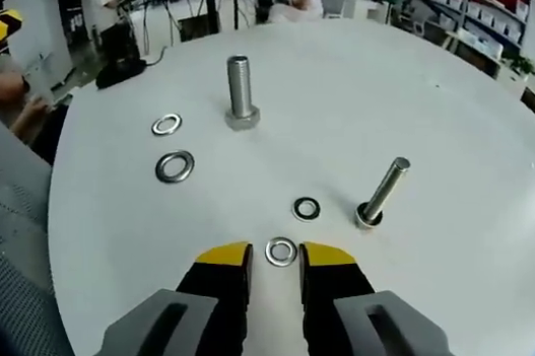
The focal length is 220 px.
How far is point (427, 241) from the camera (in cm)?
11.3
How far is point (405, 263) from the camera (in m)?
0.106
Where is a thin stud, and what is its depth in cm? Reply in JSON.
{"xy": [382, 192], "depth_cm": 10.5}
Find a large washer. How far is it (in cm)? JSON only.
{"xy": [175, 166], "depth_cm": 17.1}
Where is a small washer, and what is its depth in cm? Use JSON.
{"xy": [166, 124], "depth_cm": 21.5}
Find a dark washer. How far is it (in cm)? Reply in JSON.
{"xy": [307, 208], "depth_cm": 14.2}
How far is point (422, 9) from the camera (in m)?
2.996
